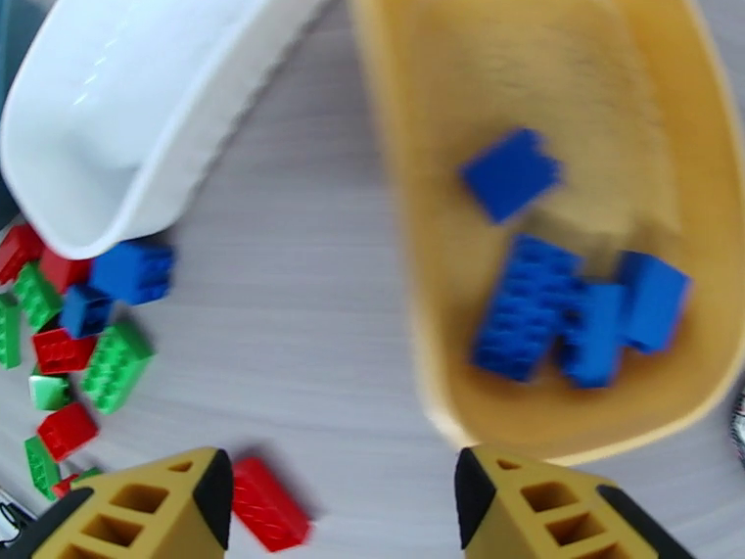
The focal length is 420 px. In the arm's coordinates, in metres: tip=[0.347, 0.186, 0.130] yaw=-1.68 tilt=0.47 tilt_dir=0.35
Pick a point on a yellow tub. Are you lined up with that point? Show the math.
Yellow tub: pixel (383, 111)
Spot straight below the gripper: (407, 351)
Offset right in the picture ~ -0.002 m
Offset up in the picture ~ 0.098 m
Picture right, in the arm's axes = (cos(yaw), sin(yaw)) = (cos(-1.68), sin(-1.68)) = (-0.109, -0.994)
Picture up, in the arm's axes = (-sin(yaw), cos(yaw)) = (0.994, -0.109)
Move = offset right * picture right + offset up * picture up = -0.002 * (-0.109, -0.994) + 0.098 * (0.994, -0.109) = (0.098, -0.009) m
Target = tip + move = (0.347, 0.186) + (0.098, -0.009) = (0.445, 0.177) m
Length of the move = sqrt(0.098**2 + (-0.009)**2) = 0.098 m
Lined up (within 0.02 m)? 0.098 >= 0.02, so no
